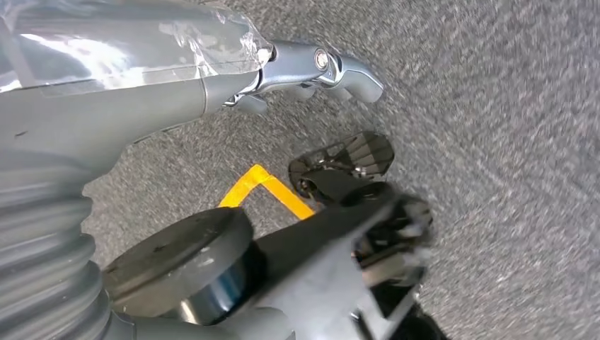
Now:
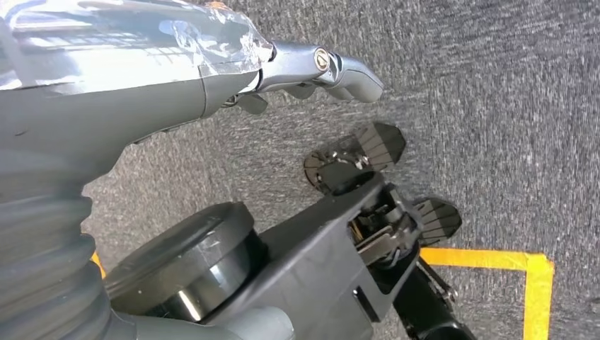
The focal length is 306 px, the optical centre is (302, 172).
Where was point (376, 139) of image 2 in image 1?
[365, 148]
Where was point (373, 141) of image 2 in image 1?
[361, 150]
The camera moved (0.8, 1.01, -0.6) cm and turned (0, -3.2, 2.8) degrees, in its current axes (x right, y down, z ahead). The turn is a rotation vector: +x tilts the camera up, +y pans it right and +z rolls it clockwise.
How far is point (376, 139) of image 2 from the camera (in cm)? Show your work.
Match in image 1: (365, 148)
Lens distortion: small
With the camera's turn undone = (365, 148) rotated by (0, 3.2, -2.8) degrees = (382, 144)
Shift in x = 382 − 376 = 6 px, too small to triangulate
Estimated depth ≈ 58.2 cm
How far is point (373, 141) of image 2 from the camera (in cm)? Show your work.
Match in image 1: (361, 150)
Lens distortion: small
With the camera's turn undone = (361, 150) rotated by (0, 3.2, -2.8) degrees = (378, 146)
Shift in x = 378 − 373 = 5 px, too small to triangulate
Estimated depth ≈ 58.5 cm
